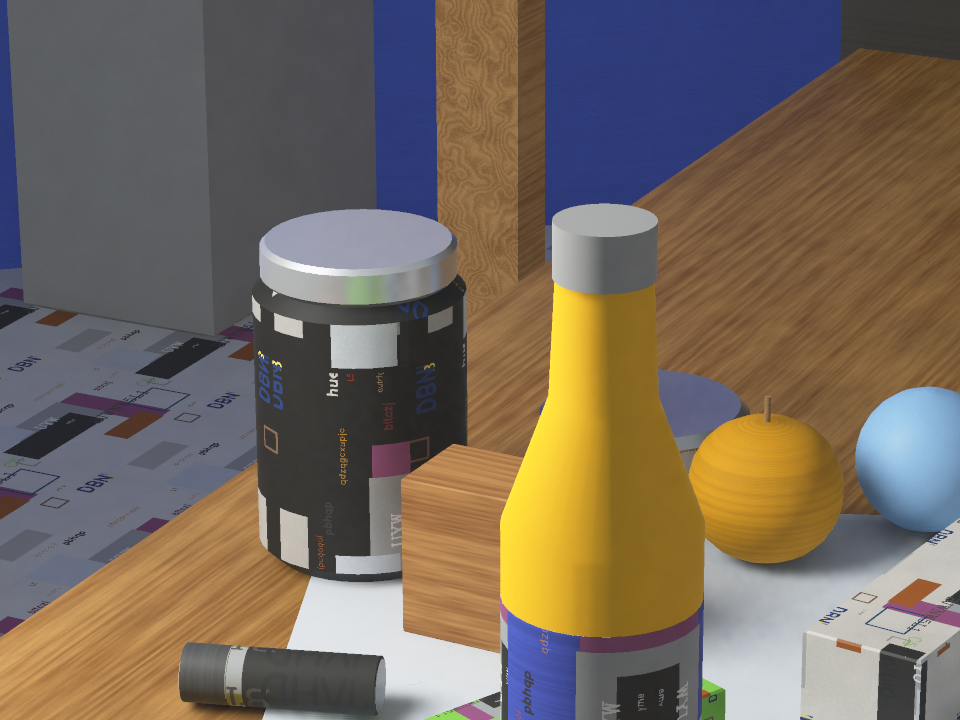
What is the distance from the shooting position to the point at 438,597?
1230 millimetres

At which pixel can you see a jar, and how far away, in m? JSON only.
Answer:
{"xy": [353, 382], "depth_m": 1.249}

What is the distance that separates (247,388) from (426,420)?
2.521 meters

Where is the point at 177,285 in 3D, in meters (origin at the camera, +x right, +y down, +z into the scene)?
(-0.350, -0.086, 3.922)

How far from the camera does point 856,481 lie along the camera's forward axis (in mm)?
1379

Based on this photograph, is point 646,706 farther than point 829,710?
No

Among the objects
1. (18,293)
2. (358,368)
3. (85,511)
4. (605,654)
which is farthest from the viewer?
(18,293)

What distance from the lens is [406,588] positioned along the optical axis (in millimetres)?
1236

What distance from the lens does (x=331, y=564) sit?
127.7cm

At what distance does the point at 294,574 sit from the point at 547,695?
1.071ft

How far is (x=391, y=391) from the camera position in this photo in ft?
4.111

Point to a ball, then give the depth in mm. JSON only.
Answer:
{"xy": [913, 458], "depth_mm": 1294}

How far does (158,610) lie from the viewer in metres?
1.267

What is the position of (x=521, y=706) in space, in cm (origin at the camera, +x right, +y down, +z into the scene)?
(1.2, 10.2, 99.2)

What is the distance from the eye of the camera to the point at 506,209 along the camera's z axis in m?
2.683

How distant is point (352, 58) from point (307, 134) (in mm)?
132

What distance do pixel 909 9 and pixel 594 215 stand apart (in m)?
1.046

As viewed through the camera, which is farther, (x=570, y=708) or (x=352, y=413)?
(x=352, y=413)

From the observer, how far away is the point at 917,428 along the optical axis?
4.254 ft
